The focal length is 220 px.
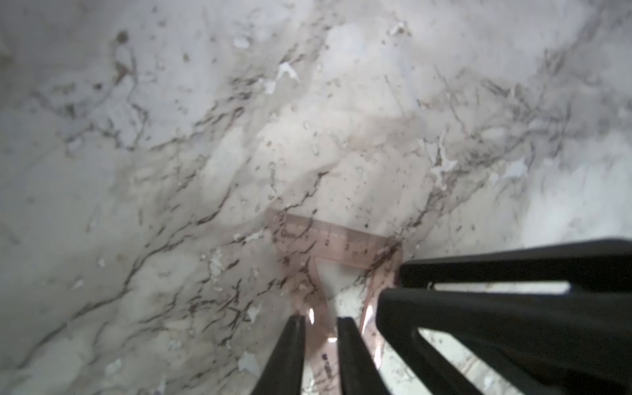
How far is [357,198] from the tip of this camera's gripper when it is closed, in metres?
0.06

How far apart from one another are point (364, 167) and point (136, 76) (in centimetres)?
9.3

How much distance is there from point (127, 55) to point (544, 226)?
0.752 feet

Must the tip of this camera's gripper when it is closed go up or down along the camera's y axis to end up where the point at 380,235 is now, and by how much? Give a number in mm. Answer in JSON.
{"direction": "up", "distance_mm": 35}

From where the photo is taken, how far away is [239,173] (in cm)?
8.8

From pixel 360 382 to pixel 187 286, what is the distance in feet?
0.22

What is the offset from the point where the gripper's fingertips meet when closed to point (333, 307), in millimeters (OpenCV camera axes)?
(7, -5, 7)

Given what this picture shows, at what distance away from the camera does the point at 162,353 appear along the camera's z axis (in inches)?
3.27

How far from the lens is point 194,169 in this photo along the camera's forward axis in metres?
0.08

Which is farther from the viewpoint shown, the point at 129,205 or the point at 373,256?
the point at 373,256

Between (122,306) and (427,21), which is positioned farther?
(427,21)

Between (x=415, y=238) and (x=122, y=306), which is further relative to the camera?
(x=415, y=238)

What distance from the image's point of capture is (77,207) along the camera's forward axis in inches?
2.93

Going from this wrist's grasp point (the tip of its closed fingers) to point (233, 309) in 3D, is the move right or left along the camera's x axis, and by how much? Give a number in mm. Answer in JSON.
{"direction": "left", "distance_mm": 35}

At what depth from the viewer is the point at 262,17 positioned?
0.290ft

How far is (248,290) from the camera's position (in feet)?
0.30

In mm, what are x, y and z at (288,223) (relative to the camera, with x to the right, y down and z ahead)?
(-13, 9, 95)

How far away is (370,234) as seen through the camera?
0.11 metres

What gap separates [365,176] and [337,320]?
0.197 ft

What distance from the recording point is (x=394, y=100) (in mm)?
107

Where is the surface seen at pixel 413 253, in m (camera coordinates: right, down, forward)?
(0.048, 0.025, 0.114)

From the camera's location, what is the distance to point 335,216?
101 mm

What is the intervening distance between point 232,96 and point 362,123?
0.185 ft

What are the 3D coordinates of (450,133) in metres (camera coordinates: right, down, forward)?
(0.070, -0.034, 0.117)

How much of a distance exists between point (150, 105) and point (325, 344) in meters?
0.12
